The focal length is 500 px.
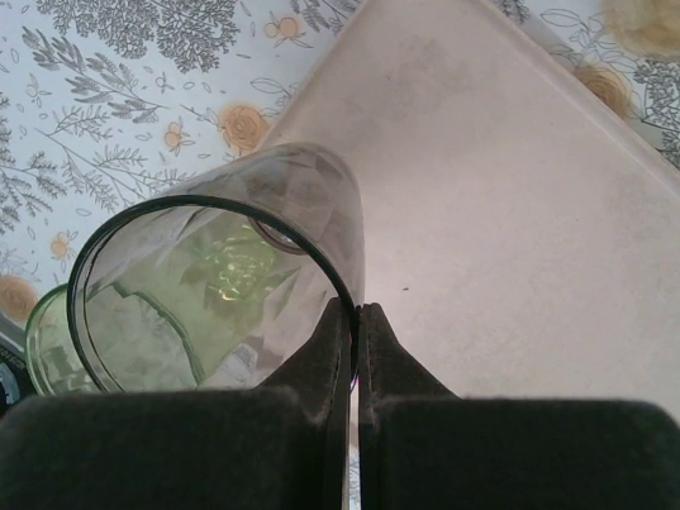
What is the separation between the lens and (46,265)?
0.389m

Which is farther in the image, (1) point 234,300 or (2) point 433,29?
(2) point 433,29

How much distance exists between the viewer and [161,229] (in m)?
0.167

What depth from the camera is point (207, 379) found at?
0.175 meters

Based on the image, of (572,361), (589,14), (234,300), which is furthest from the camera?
(572,361)

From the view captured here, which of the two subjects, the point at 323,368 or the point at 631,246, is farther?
the point at 631,246

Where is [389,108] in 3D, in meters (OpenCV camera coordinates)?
(0.029, -0.087, 0.292)

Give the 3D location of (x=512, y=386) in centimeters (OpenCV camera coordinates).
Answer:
(11.4, 8.7, 32.5)

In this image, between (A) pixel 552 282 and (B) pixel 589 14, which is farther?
(A) pixel 552 282

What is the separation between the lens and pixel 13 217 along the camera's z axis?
1.258ft

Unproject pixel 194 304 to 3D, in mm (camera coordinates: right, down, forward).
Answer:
(-53, 18, 186)

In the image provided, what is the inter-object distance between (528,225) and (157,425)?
0.289 meters

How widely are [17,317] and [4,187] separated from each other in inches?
4.16

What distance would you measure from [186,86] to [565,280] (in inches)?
10.52

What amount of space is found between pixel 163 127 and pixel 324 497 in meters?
0.317

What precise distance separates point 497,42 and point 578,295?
0.157 m

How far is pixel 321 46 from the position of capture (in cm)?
29.5

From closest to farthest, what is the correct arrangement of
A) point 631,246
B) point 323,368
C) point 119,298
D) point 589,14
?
point 323,368
point 119,298
point 589,14
point 631,246

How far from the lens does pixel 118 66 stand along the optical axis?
0.328 m

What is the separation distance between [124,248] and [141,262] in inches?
0.59

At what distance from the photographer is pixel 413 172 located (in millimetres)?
300

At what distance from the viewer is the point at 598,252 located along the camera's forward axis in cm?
28.8

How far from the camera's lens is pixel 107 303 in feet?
0.505
